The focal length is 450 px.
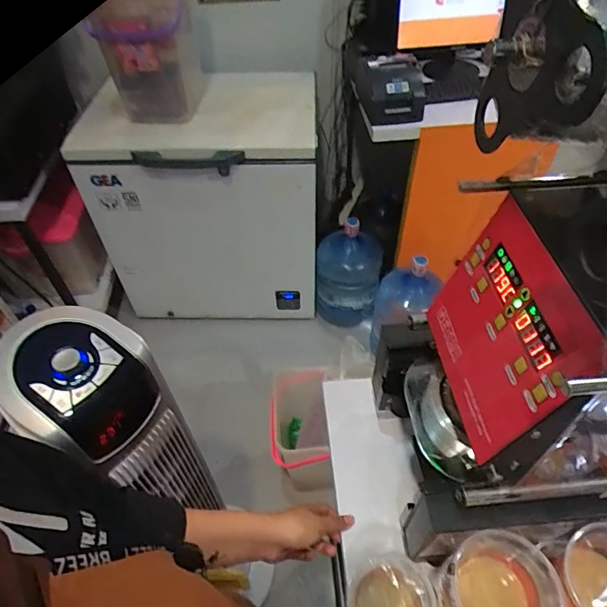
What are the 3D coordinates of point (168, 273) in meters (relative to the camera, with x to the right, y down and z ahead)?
(-0.563, -0.127, 1.868)

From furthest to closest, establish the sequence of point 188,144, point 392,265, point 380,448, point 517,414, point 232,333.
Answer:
point 232,333 → point 392,265 → point 188,144 → point 380,448 → point 517,414

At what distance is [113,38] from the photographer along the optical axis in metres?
1.34

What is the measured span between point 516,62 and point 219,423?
1.60 m

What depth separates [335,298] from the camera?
1.88m

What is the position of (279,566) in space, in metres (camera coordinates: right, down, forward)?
(-0.072, 0.793, 1.352)

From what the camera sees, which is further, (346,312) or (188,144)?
(346,312)

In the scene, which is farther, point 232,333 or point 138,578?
point 232,333

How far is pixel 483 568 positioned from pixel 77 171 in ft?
5.24

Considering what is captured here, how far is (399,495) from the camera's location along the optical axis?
0.63 m

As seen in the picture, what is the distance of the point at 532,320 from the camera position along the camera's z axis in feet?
1.17

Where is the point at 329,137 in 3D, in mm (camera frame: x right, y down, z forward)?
(116, -747, 2013)

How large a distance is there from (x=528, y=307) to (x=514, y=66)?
18.2 centimetres

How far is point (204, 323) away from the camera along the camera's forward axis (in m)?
2.05

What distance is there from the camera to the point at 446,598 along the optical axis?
1.535 ft

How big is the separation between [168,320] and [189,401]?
41.4 centimetres

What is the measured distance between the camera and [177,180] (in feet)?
4.95

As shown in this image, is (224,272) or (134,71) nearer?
(134,71)

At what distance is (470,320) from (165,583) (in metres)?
0.33

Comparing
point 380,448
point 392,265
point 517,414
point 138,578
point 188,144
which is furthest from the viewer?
point 392,265

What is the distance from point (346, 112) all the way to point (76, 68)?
1.12 metres

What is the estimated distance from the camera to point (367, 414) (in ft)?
2.36

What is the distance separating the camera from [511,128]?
1.187 ft
